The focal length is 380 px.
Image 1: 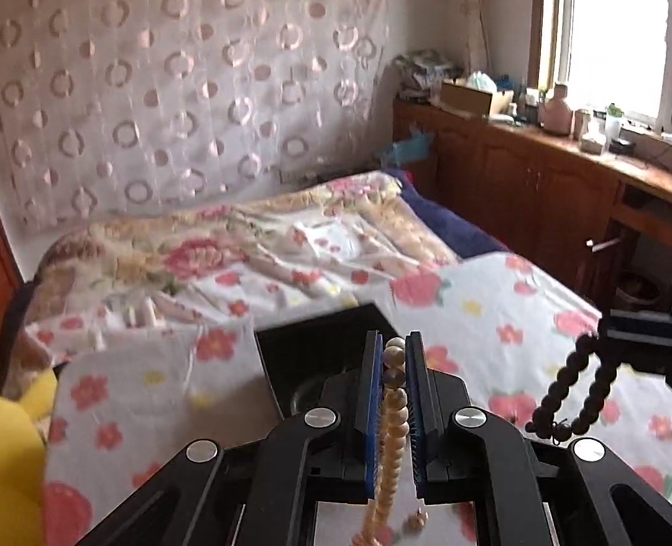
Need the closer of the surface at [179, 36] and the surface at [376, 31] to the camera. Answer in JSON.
{"value": "surface at [179, 36]"}
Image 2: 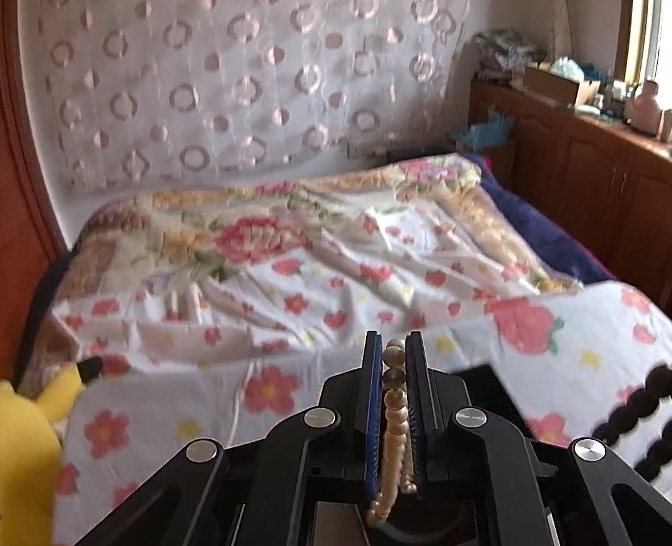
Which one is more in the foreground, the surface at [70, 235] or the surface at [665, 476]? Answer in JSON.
{"value": "surface at [665, 476]"}
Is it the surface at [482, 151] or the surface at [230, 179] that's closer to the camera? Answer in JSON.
{"value": "surface at [482, 151]"}
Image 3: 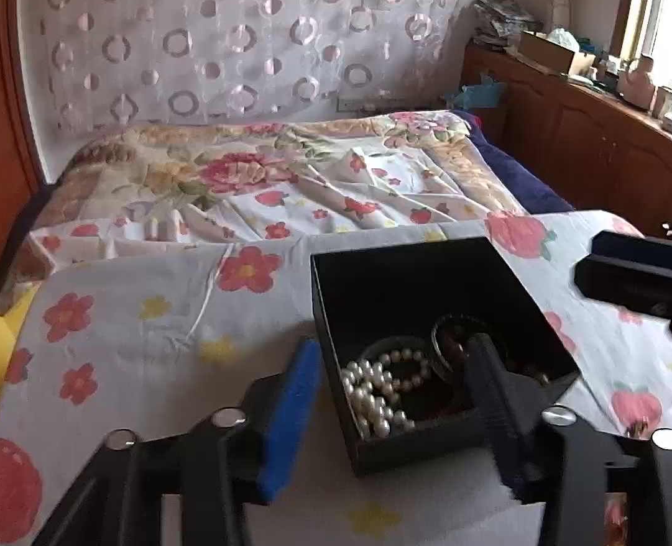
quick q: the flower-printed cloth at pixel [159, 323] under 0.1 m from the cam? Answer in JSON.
{"value": false}
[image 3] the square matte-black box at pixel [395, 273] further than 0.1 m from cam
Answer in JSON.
{"value": true}
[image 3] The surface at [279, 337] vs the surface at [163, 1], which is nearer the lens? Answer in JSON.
{"value": "surface at [279, 337]"}
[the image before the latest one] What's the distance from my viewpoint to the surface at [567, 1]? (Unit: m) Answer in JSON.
{"value_m": 1.380}
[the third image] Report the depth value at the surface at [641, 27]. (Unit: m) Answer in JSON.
{"value_m": 1.134}
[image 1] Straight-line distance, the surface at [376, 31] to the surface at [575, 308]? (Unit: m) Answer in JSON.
{"value_m": 2.057}
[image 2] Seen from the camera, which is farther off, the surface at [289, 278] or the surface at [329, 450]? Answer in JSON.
{"value": "surface at [289, 278]"}
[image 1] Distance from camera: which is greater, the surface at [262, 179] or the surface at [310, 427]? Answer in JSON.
{"value": "surface at [262, 179]"}
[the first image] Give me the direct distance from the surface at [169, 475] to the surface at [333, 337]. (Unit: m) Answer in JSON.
{"value_m": 0.329}
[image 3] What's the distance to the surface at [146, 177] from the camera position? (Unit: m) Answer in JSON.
{"value_m": 0.926}
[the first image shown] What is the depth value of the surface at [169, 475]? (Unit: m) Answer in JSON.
{"value_m": 0.065}
